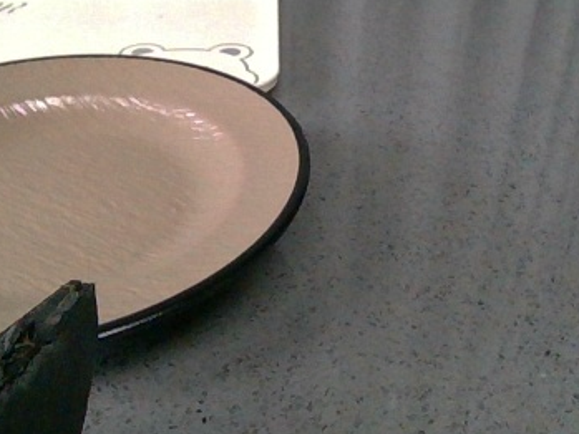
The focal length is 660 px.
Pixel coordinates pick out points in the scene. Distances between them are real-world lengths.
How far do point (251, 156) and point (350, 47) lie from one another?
25.9 centimetres

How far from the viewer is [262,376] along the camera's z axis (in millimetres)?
255

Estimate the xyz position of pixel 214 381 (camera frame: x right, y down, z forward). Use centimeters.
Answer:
(-2.8, 6.1, 25.2)

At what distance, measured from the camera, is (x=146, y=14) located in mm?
576

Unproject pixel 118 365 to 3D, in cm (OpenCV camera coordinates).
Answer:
(-6.5, 5.6, 25.8)

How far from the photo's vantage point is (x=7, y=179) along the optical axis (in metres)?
0.324

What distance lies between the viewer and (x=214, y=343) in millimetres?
267

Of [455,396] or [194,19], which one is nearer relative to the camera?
[455,396]

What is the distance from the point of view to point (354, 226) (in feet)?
1.095

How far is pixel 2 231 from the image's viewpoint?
0.298 m

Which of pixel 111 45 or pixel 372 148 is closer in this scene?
pixel 372 148

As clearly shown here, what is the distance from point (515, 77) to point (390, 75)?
9.5 centimetres

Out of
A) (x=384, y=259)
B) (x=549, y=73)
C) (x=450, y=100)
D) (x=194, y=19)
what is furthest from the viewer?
(x=194, y=19)

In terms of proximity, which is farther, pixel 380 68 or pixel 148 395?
pixel 380 68

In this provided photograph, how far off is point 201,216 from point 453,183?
14.6 centimetres

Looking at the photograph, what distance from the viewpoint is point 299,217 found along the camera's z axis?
338 mm

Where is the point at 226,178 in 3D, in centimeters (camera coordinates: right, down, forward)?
(-3.0, -1.9, 31.6)

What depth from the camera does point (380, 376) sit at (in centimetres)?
25.5

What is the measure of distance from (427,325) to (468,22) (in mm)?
403

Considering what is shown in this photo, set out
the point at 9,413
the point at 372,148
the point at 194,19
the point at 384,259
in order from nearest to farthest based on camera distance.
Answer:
the point at 9,413 < the point at 384,259 < the point at 372,148 < the point at 194,19

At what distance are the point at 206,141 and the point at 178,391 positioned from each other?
140 mm

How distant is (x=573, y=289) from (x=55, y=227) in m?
0.235

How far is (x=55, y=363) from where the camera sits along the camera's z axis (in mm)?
86
